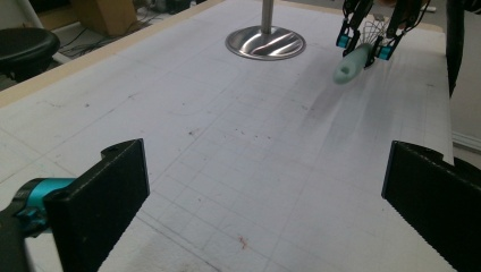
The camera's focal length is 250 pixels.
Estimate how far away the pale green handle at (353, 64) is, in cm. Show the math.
True size ≈ 2.1 cm
Endpoints: (345, 57), (360, 69)
Size in the image = sqrt((360 - 345)^2 + (69 - 57)^2) = 19 px
Depth = focal length * true size / size in the image = 250 * 2.1 / 19 = 27.6 cm
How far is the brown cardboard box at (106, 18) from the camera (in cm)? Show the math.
True size ≈ 46.0 cm
Endpoints: (78, 18), (136, 18)
Size in the image = 136 - 78 = 58 px
Depth = focal length * true size / size in the image = 250 * 46.0 / 58 = 198.3 cm
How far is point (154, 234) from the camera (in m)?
0.198
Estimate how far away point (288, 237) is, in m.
0.197
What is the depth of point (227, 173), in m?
0.242
